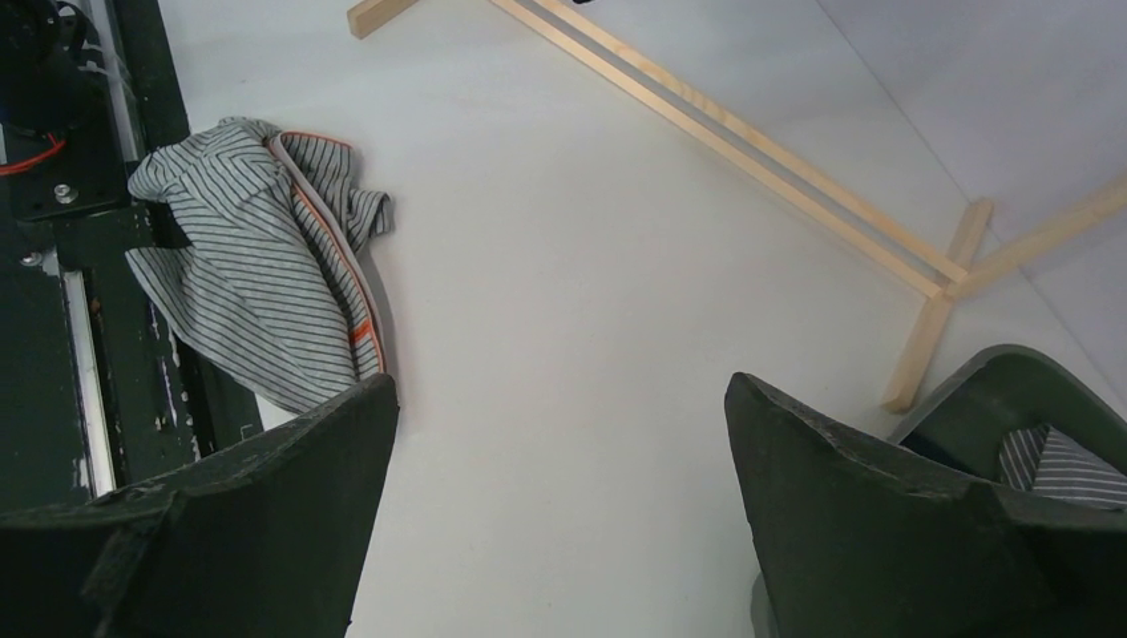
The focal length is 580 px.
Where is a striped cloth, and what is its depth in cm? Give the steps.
Location: (259, 293)
Opposite edges: (252, 388), (262, 122)
Size in the image = sqrt((262 - 252)^2 + (388 - 122)^2) = 266 px
True size ≈ 19.9 cm
Depth = focal length * true size / size in the image = 580 * 19.9 / 266 = 43.4 cm
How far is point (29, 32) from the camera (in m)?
0.380
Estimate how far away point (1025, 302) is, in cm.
55.0
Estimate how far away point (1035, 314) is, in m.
0.546
